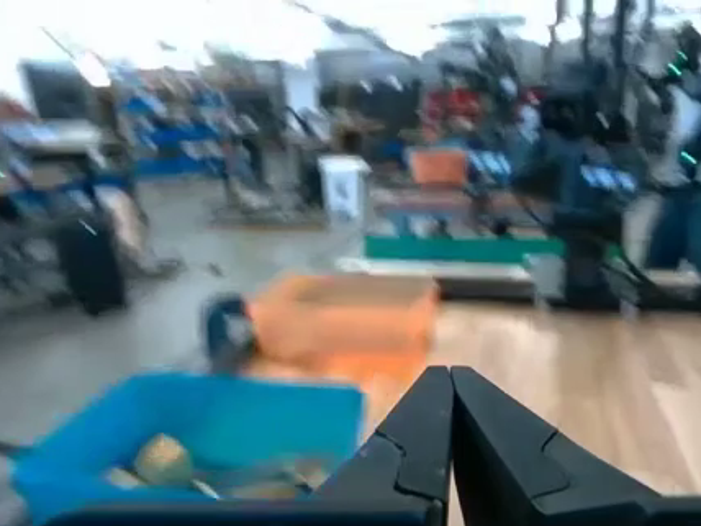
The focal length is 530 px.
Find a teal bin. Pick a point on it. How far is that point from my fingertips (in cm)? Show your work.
Where the fingertips would meet: pixel (452, 392), depth ≈ 11.0 cm
Teal bin: pixel (244, 423), depth ≈ 40.2 cm
Ahead = object depth − fingertip depth = 40.2 − 11.0 = 29.2 cm
Right of the fingertips ≈ -13.0 cm
Down from the fingertips ≈ 7.5 cm
Total distance = √(ahead² + right² + down²) = √(29.2² + (-13.0)² + 7.5²) = 32.8 cm
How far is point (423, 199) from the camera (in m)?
1.725
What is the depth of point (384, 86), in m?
4.669
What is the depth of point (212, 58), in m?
4.728
